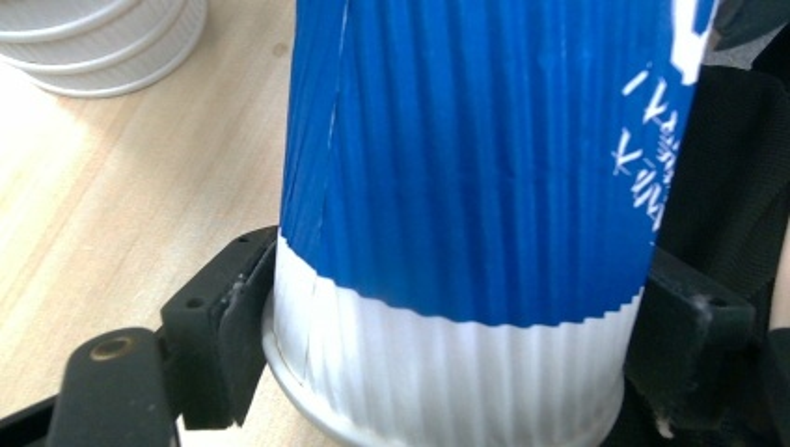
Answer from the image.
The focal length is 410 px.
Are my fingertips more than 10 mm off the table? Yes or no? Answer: yes
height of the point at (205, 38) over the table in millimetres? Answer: 0 mm
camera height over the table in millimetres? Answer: 139 mm
